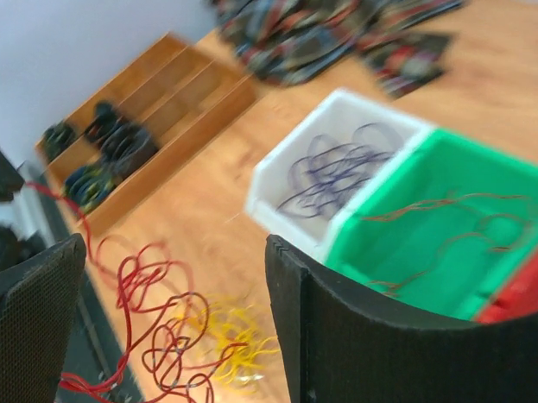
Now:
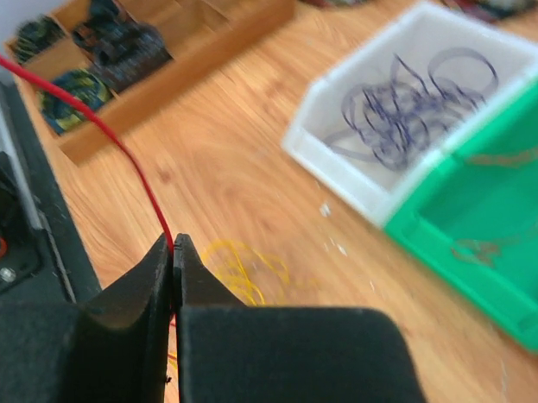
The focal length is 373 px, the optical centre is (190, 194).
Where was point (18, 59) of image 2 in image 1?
[45, 160]
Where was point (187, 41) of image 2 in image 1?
[176, 126]
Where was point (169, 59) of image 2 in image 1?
[157, 148]
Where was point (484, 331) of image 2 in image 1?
hidden
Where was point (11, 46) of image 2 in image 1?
[40, 149]
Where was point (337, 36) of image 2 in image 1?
[292, 110]
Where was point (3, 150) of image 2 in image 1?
[37, 230]
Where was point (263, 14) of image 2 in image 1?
[229, 102]
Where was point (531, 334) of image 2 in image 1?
hidden
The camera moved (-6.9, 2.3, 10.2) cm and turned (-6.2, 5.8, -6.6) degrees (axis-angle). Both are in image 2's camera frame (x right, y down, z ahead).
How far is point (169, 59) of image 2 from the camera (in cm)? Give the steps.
Same point in image 1: (157, 148)
Lens distortion: small
Without the rotation = (157, 148) rotated by (6.2, -5.8, 6.6) degrees = (126, 100)
Parallax in x = 126 - 169 = -43 px
Pixels from centre = 126 - 190 = -64 px
Depth = (focal length * move right - pixels from centre * move ahead) / parallax = (373 * (-6.9) - (-64) * 10.2) / (-43) = (-2573.7 - (-652.8)) / (-43) = -1920.9 / (-43) = 44.7 cm
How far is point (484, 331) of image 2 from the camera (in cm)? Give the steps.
Same point in image 1: hidden, so can't triangulate
Depth by eye: about 27.5 cm
